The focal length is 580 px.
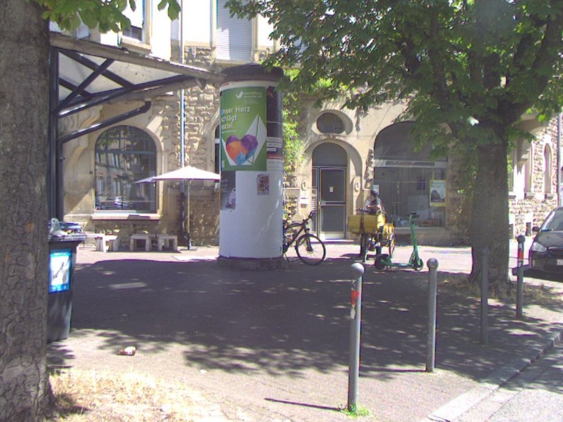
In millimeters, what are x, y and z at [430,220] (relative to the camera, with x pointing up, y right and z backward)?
(-306, 5086, -21401)

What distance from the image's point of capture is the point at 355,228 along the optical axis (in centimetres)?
1384

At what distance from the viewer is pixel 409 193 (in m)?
22.6

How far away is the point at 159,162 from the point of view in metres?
16.6

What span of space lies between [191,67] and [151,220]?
1121cm

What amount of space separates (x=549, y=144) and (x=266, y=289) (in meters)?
21.7

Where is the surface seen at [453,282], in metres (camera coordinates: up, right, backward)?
(-1.12, 2.74, -10.01)

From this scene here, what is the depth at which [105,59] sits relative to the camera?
17.2 feet

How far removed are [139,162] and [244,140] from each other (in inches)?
380

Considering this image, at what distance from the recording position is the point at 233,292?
862 cm

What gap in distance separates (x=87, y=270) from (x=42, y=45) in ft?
27.0

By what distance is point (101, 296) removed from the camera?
781 cm

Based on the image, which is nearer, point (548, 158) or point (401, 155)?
point (401, 155)

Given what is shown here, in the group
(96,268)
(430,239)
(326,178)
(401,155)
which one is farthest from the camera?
(401,155)

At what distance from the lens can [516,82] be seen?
911 centimetres

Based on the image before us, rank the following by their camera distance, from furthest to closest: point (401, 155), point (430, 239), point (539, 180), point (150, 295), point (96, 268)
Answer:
point (539, 180)
point (401, 155)
point (430, 239)
point (96, 268)
point (150, 295)

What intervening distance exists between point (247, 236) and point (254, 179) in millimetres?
1137

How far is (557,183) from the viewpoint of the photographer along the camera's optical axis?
27.2 metres

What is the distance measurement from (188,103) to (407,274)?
8.62 meters

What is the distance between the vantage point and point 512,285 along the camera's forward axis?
9786mm

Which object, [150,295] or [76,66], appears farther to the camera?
[150,295]

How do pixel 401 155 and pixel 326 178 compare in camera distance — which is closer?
pixel 326 178

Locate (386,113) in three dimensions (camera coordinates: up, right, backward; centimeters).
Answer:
(300, 326, -1919)
